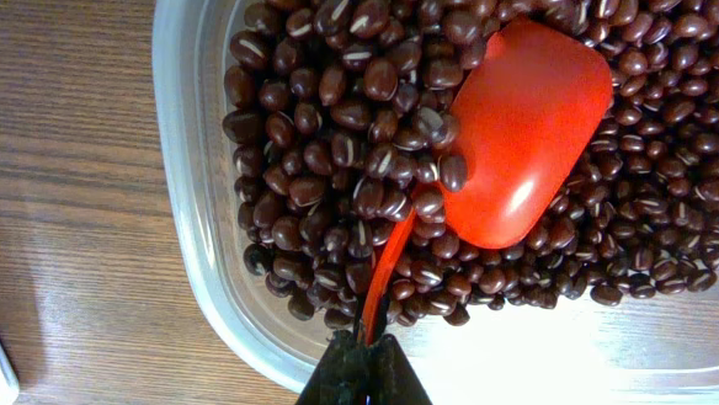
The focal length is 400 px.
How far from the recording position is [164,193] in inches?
6.38

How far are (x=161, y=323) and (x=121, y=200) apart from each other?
0.204 ft

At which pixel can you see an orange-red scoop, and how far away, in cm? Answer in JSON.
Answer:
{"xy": [528, 132], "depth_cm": 9.4}

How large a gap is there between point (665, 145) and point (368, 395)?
113 millimetres

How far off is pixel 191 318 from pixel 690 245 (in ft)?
0.633

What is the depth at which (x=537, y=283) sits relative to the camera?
0.386 ft

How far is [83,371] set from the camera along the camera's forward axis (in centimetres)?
20.3

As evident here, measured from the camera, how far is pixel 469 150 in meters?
0.096

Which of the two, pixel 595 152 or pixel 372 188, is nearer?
pixel 372 188

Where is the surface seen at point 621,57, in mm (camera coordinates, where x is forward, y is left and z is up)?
(107, -72, 40)

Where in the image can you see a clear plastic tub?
[196,243]

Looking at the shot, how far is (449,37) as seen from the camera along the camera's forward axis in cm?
8.9

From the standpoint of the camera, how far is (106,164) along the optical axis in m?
0.159

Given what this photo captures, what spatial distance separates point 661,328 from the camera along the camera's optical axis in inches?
6.80

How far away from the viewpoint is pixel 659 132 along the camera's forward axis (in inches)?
4.59

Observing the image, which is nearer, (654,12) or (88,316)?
(654,12)

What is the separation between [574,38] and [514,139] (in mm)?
33

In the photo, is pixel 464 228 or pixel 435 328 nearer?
pixel 464 228

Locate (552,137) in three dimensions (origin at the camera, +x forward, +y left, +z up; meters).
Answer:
(0.095, -0.046, 0.016)
